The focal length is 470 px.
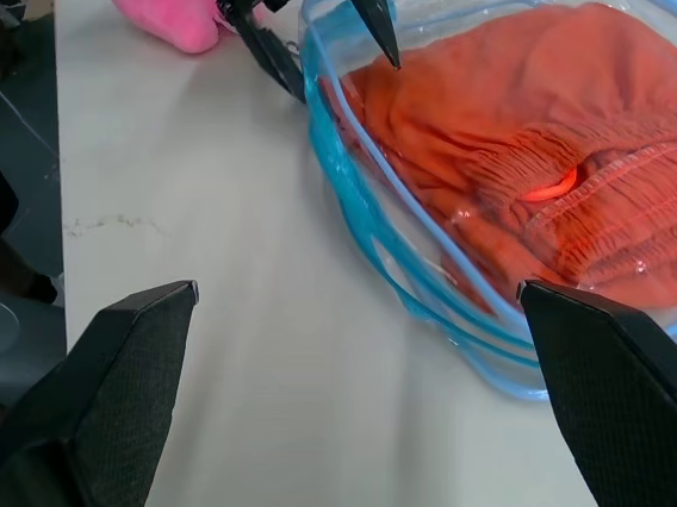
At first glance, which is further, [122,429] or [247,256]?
[247,256]

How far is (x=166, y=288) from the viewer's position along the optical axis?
95 millimetres

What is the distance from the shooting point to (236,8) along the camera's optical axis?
0.803ft

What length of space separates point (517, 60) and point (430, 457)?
0.20 m

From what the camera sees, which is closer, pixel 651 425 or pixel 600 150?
pixel 651 425

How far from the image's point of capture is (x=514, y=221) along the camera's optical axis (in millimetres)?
206

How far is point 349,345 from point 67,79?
1.030 ft

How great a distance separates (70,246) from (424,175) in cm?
19.5

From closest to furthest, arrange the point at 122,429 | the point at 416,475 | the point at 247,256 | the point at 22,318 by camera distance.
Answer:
the point at 122,429 → the point at 416,475 → the point at 247,256 → the point at 22,318

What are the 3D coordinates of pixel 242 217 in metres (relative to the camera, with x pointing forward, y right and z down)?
(0.257, -0.053, -0.020)

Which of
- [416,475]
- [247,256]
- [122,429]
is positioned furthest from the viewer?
[247,256]

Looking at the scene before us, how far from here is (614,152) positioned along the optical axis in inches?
8.31

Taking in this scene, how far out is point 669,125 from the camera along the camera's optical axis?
21.9 cm

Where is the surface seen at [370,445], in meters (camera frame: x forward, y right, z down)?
(0.182, 0.012, 0.075)

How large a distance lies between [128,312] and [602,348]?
0.07 m

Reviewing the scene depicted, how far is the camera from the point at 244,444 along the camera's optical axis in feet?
0.61

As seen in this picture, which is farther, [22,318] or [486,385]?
[22,318]

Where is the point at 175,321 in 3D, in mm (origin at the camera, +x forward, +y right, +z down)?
(89, -31, 13)

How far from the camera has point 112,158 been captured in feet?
0.98

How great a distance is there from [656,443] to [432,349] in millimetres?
140

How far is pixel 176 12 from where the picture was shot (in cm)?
31.3

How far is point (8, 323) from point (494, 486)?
36.6 centimetres

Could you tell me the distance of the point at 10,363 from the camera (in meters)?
0.34
